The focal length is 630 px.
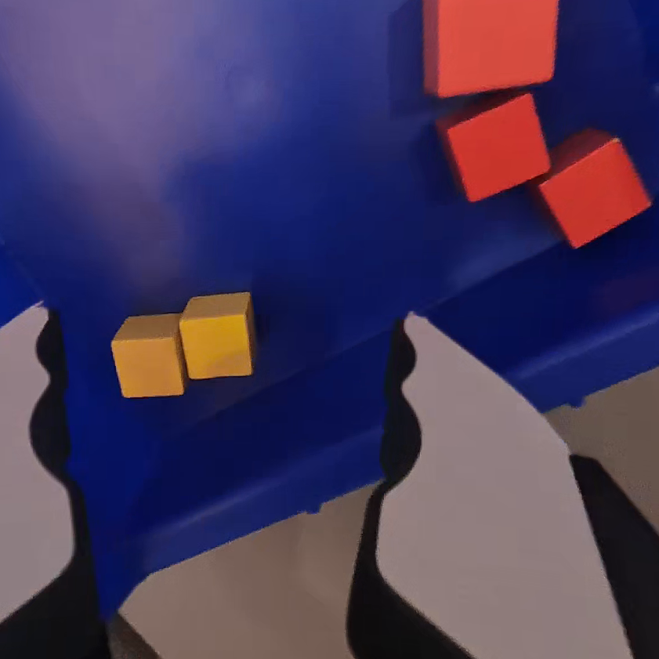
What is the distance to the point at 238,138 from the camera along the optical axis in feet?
0.60

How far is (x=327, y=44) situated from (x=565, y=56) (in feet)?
0.20

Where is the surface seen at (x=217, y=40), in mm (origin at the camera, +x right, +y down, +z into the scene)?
(-32, -78, 173)

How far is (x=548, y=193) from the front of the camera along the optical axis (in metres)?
0.17

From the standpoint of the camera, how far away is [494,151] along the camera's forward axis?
0.17 metres

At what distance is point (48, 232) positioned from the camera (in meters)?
0.19

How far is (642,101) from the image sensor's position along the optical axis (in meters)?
0.18

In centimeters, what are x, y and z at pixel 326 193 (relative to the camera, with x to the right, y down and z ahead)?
(-0.3, -4.0, 19.0)

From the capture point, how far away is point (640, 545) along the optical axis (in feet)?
0.27

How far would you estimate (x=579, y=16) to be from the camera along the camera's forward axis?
175 millimetres

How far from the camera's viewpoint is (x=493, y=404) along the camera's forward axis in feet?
0.34

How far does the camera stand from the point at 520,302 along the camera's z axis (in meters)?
0.18

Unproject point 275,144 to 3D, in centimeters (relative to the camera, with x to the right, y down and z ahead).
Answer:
(-1.7, -5.3, 18.4)
